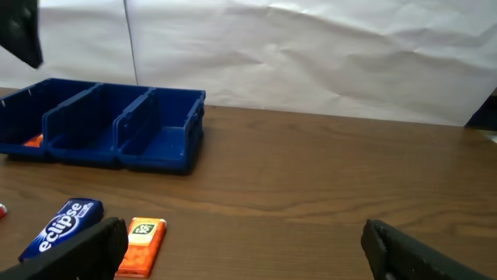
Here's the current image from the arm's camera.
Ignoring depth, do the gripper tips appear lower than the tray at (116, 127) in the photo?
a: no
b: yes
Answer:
b
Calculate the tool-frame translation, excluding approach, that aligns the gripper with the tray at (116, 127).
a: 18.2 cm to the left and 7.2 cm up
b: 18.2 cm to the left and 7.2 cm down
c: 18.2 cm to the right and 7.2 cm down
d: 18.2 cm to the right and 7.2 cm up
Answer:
b
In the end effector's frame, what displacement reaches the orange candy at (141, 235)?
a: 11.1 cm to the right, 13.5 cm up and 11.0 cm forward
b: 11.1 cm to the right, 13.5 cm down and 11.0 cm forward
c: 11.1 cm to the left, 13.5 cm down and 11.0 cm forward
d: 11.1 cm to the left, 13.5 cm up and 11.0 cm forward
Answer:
c
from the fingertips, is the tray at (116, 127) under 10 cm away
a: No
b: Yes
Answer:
a
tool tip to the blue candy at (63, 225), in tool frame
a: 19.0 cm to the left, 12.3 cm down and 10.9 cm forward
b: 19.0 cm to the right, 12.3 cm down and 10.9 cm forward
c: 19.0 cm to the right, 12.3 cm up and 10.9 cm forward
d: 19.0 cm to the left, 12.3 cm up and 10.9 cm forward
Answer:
a
